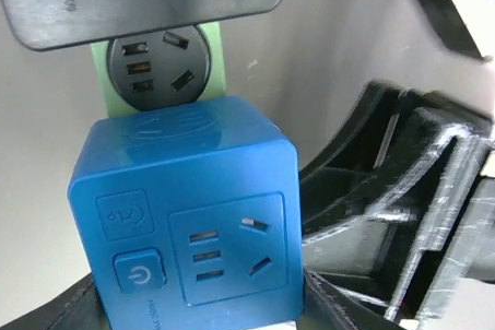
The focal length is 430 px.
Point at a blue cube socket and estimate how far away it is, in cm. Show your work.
Position in the image: (183, 192)
Edge pixels: (83, 243), (298, 200)
Size in pixels = √((298 - 83)² + (243 - 200)²) = 219 px
Actual size ≈ 5.8 cm
Distance = focal length · actual size / size in pixels = 430 · 5.8 / 219 = 11.4 cm
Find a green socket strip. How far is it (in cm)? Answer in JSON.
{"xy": [117, 107], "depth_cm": 14.8}
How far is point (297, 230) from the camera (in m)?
0.118
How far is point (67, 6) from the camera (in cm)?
10.4
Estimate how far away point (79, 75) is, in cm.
21.0
